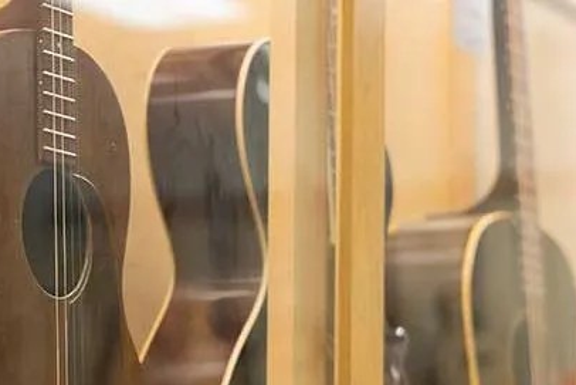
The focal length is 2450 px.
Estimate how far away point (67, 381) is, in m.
1.69
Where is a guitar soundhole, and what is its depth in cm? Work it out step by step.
Pixel: (56, 233)
Edge pixels: (50, 168), (61, 297)
Apparent span = √((61 − 50)² + (297 − 168)²) = 129 px
Real span ≈ 8.9 cm
Distance = focal length × real span ÷ apparent span = 2450 × 8.9 ÷ 129 = 169.0 cm
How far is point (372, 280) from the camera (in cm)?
211.0
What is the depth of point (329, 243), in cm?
205.7
